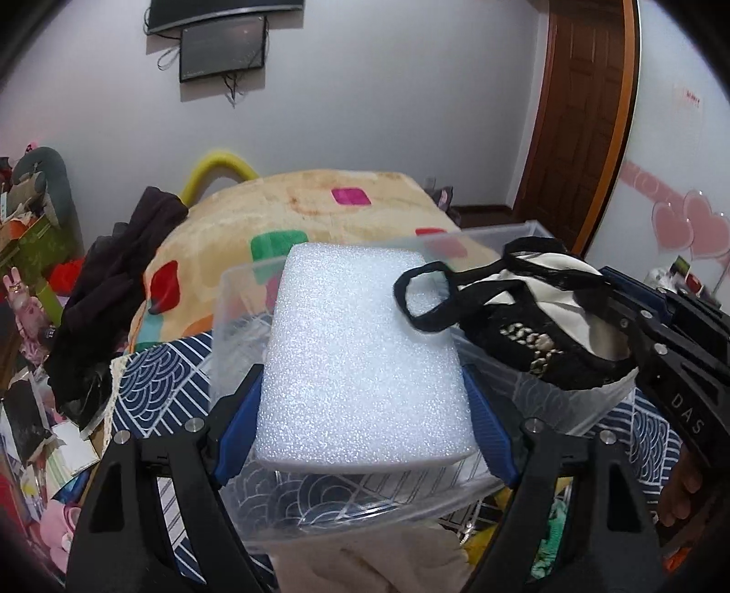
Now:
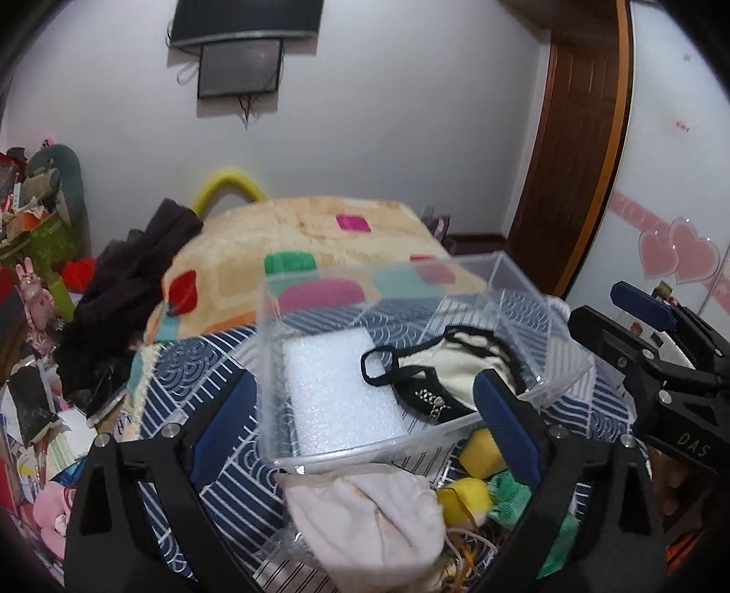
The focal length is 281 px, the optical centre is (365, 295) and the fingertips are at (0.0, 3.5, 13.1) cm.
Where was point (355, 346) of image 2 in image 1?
[351, 347]
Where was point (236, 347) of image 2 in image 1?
[207, 358]
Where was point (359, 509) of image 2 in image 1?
[365, 586]
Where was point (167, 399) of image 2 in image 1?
[132, 425]
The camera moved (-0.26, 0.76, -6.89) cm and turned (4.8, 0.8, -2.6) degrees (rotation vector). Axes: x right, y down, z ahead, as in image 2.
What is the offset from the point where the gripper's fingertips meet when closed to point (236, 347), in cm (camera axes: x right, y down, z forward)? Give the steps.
Match in image 1: (207, 358)
Lens distortion: too large to triangulate
Estimated depth ≈ 25.8 cm
Right of the camera ≈ -13.0 cm
Down from the camera ≈ 5.3 cm
From the fingertips = (right, down, depth) - fingertips = (-13.0, 5.3, 25.8) - (0.0, 3.5, 13.1) = (-13.0, 1.8, 12.7) cm
Between the fingers? no
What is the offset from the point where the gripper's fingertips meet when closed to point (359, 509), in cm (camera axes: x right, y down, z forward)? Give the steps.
Match in image 1: (365, 586)
Lens distortion: too large to triangulate
Estimated depth ≈ 12.8 cm
Right of the camera ≈ -0.4 cm
Down from the camera ≈ 12.4 cm
From the fingertips = (right, down, depth) - fingertips = (-0.4, 12.4, 12.8) - (0.0, 3.5, 13.1) = (-0.4, 8.9, -0.3) cm
Between the fingers? no
